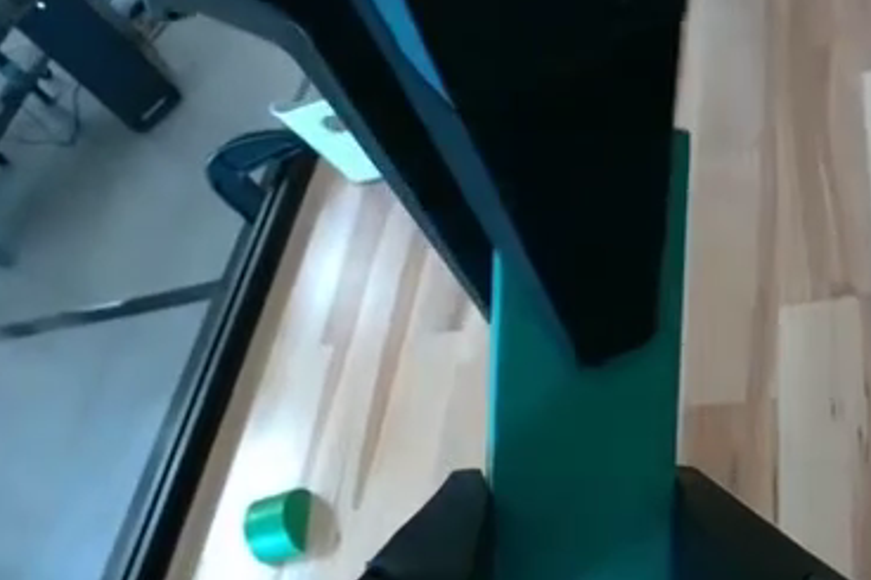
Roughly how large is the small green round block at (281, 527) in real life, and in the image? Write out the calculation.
Real size ≈ 3.6 cm
Opposite edges: (272, 498), (291, 559)
Size in pixels = √((291 - 272)² + (559 - 498)²) = 64 px
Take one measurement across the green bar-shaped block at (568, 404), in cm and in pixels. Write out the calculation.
Real size ≈ 2.3 cm
Opposite edges: (491, 401), (676, 409)
Size in pixels = √((676 - 491)² + (409 - 401)²) = 185 px
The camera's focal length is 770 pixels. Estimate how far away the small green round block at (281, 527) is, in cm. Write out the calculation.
Depth = focal length × real size / size in pixels = 770 × 3.6 / 64 = 43.3 cm
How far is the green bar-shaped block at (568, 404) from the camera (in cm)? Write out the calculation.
Depth = focal length × real size / size in pixels = 770 × 2.3 / 185 = 9.6 cm
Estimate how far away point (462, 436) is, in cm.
41.8
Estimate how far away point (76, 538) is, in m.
2.074
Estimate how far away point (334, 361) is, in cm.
50.1
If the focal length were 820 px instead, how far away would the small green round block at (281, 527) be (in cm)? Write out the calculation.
Depth = focal length × real size / size in pixels = 820 × 3.6 / 64 = 46.1 cm
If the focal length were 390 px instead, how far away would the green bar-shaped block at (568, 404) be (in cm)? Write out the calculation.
Depth = focal length × real size / size in pixels = 390 × 2.3 / 185 = 4.8 cm
